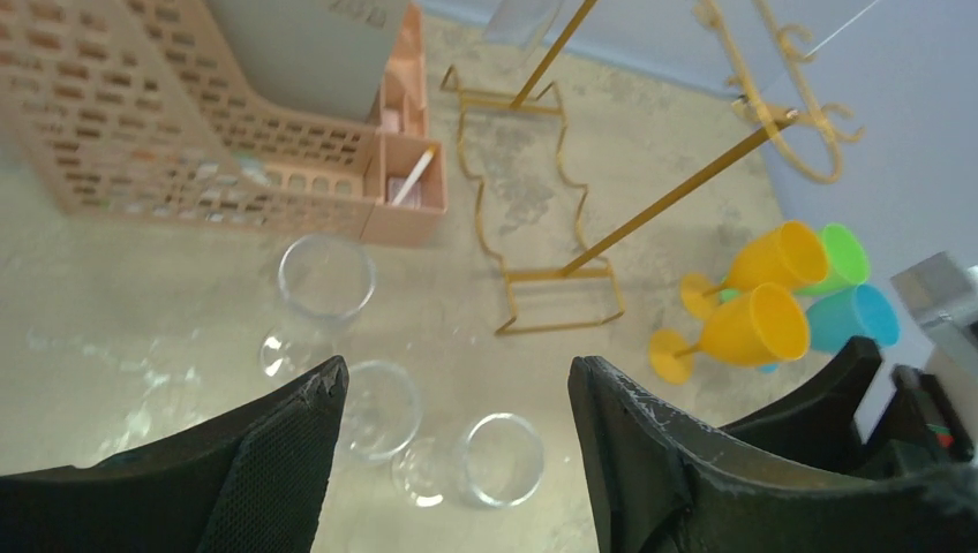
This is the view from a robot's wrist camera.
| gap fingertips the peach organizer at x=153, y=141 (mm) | 330 |
